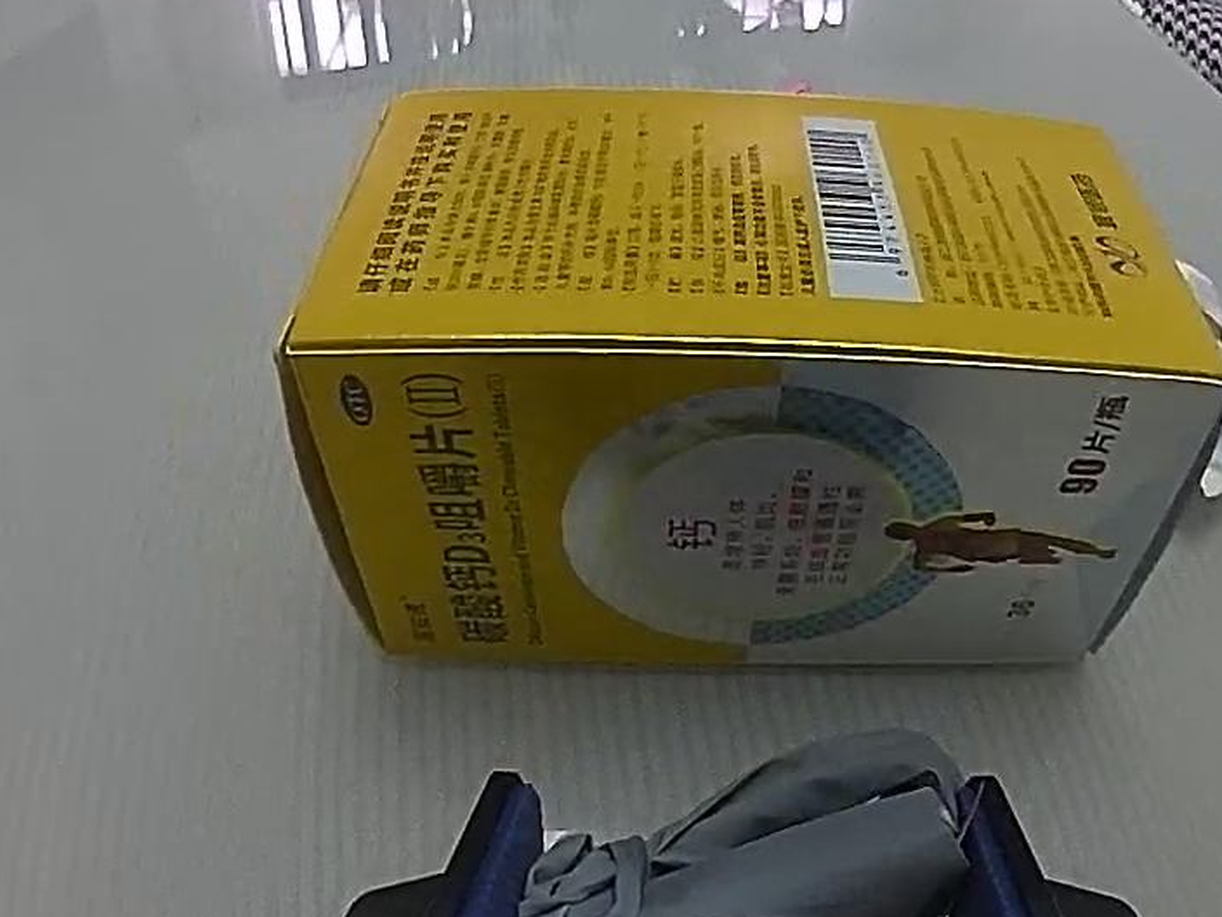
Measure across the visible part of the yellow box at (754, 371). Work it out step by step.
Physical span ≈ 8.7 cm
Endpoints: (750, 660), (759, 94)
Span in the image = sqrt((759 - 750)^2 + (660 - 94)^2) = 566 px
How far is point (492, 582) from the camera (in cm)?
15.0
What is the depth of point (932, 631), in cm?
16.1
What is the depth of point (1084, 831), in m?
0.152
